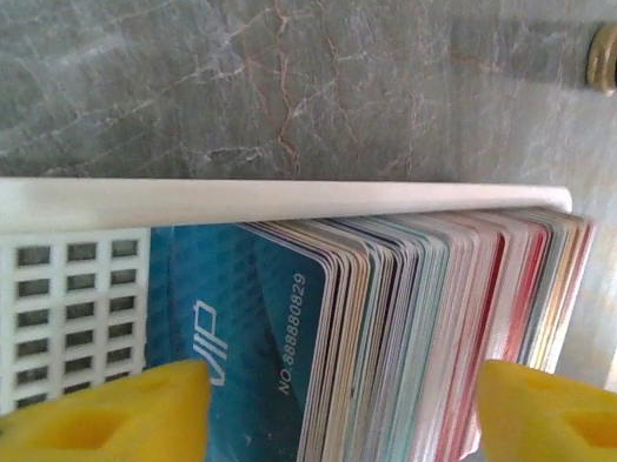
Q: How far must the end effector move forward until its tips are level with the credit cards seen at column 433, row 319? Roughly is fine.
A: about 0.02 metres
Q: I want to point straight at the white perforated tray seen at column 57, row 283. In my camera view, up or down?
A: up
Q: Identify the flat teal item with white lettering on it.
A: It is a VIP card at the front of a row of cards.
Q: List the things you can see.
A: Plastic cards, a white basket, yellow gripper fingers, a veined stone-like surface, a brass-coloured object
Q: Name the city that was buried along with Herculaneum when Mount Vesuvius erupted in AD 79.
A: Pompeii was buried along with Herculaneum in that eruption.
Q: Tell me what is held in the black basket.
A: The basket is white; it holds plastic cards.
